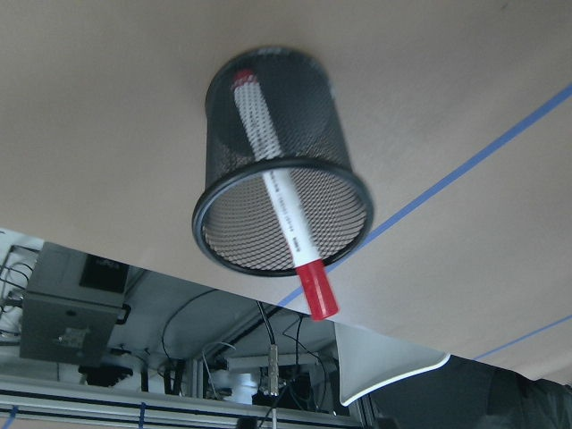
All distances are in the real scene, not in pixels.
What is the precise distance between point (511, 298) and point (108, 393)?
31.74 inches

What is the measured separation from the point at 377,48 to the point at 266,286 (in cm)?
27.1

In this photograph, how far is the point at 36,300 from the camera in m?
1.333

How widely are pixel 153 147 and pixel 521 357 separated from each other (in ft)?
2.304

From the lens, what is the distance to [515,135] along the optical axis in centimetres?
30.9

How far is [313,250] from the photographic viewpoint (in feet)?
0.700

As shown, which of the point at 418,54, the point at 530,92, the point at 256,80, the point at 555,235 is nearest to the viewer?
the point at 256,80

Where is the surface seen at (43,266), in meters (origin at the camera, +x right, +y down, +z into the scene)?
(-0.830, 0.173, 1.416)

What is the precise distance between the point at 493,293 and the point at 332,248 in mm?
357

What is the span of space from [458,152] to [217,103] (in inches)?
7.47

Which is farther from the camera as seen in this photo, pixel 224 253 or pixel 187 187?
pixel 187 187

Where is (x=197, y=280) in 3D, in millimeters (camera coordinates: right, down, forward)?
(-89, 65, 420)

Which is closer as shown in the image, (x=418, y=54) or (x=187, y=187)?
(x=418, y=54)

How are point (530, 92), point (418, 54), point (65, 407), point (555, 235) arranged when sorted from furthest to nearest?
point (65, 407) > point (555, 235) > point (530, 92) > point (418, 54)

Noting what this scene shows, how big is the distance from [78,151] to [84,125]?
0.94 inches

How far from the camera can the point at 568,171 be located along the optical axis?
346mm

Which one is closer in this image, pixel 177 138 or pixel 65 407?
pixel 177 138

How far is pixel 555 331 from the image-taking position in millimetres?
624

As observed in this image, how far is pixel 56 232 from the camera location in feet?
1.133

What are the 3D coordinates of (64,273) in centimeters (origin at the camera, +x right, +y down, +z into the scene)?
(-76.6, 19.7, 143.5)

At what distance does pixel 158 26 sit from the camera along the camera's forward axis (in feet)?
0.733

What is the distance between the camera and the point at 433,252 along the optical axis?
423 millimetres

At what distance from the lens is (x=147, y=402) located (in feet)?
3.024
